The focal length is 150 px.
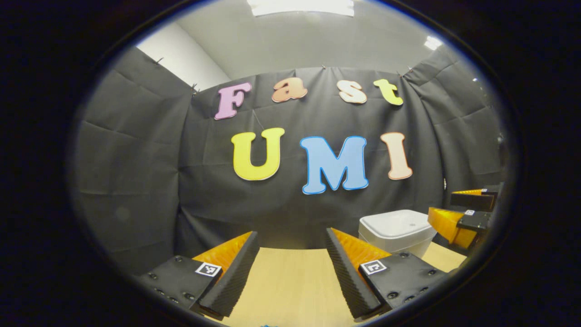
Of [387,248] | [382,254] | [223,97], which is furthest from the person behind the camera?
[223,97]

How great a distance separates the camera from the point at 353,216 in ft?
2.413

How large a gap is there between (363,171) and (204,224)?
1136 millimetres

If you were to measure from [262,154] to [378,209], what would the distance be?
807 mm

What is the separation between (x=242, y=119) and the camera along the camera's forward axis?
3.132 ft

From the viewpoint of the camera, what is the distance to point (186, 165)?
94.7 centimetres

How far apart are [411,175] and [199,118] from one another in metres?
1.735

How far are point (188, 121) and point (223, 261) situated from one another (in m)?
1.425

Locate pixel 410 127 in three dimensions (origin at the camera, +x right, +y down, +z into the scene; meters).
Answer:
(0.922, -0.330, 0.782)

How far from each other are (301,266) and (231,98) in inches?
55.04

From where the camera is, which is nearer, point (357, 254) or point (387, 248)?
point (357, 254)

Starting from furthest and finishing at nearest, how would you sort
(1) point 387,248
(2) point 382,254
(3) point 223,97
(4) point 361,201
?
(3) point 223,97
(4) point 361,201
(1) point 387,248
(2) point 382,254

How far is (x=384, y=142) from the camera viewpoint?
78.5 cm

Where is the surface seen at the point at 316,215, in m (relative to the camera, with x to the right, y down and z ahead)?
(0.151, 0.314, 0.764)

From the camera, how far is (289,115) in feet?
2.974

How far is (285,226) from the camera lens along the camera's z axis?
0.776 meters

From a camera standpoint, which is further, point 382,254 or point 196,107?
point 196,107

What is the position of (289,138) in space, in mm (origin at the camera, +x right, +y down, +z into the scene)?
(1, -192, 867)

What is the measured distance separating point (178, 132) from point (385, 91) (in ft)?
6.083

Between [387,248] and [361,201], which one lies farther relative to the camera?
[361,201]

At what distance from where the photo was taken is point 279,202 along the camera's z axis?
2.622 ft

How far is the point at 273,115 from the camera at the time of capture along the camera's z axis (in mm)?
924

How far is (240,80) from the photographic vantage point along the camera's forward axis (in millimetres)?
1079
